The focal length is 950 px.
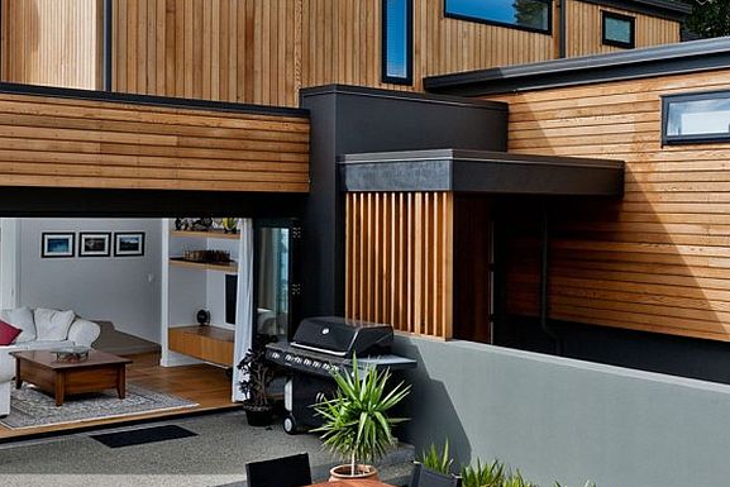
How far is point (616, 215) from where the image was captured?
32.6 feet

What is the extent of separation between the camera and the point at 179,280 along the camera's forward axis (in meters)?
13.3

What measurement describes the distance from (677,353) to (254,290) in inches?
177

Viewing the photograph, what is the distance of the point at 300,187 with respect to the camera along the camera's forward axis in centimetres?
1008

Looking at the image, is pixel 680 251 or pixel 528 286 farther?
pixel 528 286

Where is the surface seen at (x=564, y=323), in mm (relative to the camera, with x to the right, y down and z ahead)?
(2275, 906, 10624)

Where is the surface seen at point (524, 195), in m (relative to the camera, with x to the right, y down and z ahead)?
(1.71, -0.51, 10.00)

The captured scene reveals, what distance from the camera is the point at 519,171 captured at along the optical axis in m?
9.09

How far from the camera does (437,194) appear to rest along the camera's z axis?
8.82 metres

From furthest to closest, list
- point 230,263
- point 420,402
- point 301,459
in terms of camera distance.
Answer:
point 230,263
point 420,402
point 301,459

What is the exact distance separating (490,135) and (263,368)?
3845 mm

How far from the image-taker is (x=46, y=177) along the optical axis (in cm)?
855

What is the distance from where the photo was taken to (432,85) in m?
12.3

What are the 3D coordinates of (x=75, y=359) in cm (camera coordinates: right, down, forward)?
(-323, 130, 1107)

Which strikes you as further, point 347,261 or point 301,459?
point 347,261

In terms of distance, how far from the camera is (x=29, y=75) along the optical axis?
38.4 ft

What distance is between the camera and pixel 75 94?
8601 millimetres

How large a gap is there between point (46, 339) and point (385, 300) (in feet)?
16.9

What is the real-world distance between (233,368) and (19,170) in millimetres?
3582

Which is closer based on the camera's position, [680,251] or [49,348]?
[680,251]

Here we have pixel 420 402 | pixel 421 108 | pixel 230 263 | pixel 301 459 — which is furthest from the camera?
pixel 230 263

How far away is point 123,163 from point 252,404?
2.70 m

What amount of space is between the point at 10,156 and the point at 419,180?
3541mm
